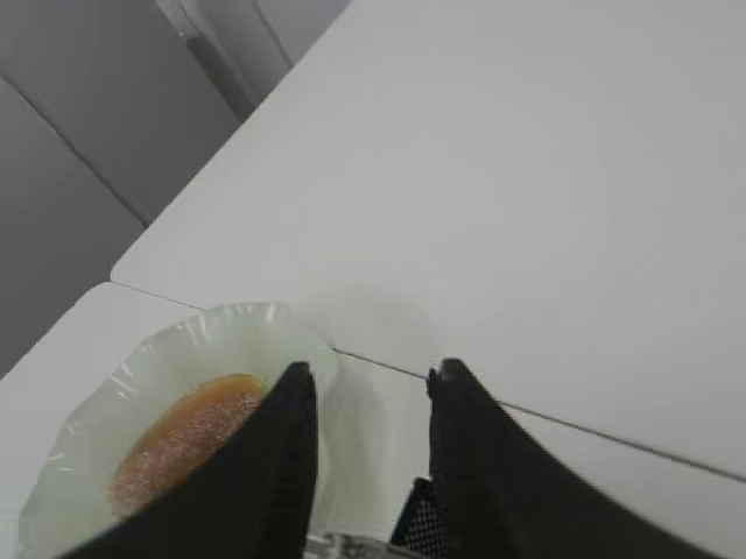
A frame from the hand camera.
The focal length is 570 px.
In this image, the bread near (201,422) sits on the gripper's left.
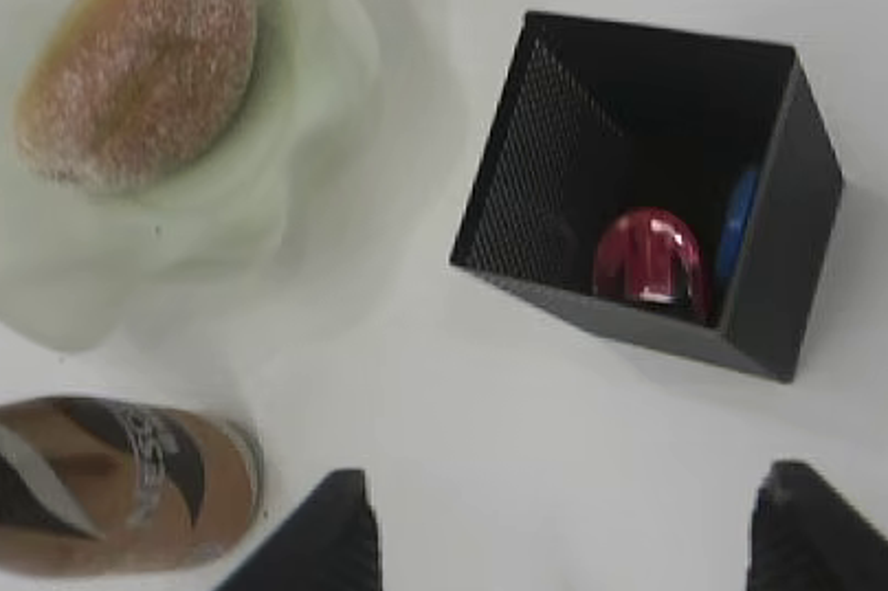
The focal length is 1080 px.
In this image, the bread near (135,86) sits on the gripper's left.
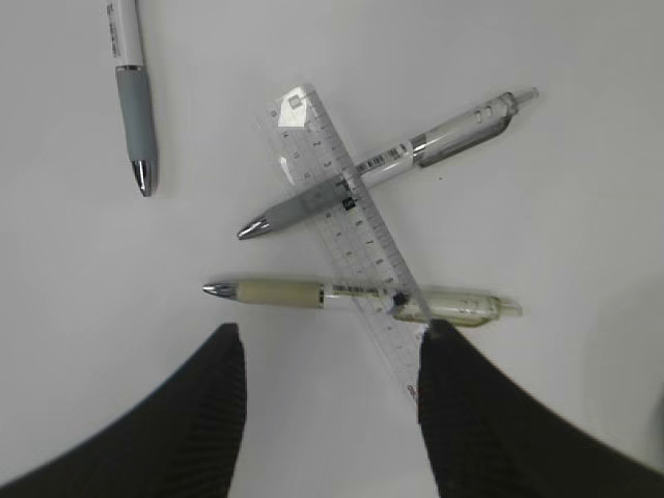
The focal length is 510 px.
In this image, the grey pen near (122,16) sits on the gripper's left.
